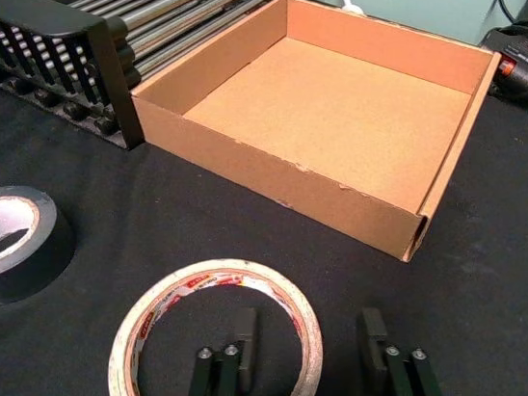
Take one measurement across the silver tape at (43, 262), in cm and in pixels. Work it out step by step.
True span ≈ 5.8 cm
Opposite edges: (30, 187), (30, 296)
Apparent span = 296 - 187 = 109 px
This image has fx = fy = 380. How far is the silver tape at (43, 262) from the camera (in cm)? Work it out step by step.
Distance = focal length · true span / apparent span = 380 · 5.8 / 109 = 20.2 cm
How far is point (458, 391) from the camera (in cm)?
16.8
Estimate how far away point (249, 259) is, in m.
0.209
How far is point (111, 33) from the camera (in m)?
0.212
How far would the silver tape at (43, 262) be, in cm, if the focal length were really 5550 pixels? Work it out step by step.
Distance = focal length · true span / apparent span = 5550 · 5.8 / 109 = 295.3 cm
